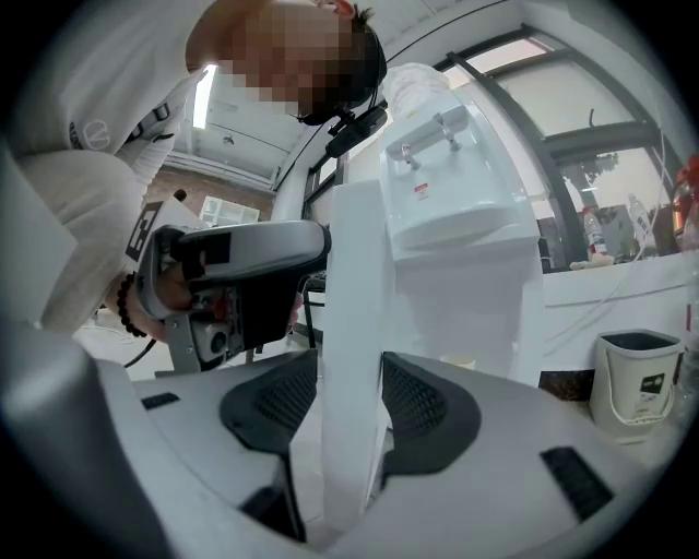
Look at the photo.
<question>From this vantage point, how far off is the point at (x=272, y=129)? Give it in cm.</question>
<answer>186.6</answer>
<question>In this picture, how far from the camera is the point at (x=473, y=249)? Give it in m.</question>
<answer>0.228</answer>
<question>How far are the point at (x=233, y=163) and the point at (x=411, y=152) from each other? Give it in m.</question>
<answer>3.612</answer>
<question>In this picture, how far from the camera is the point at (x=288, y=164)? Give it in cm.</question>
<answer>242.2</answer>
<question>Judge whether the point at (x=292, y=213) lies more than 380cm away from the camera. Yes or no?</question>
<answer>no</answer>
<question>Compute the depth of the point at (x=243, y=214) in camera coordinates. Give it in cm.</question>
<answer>243.8</answer>
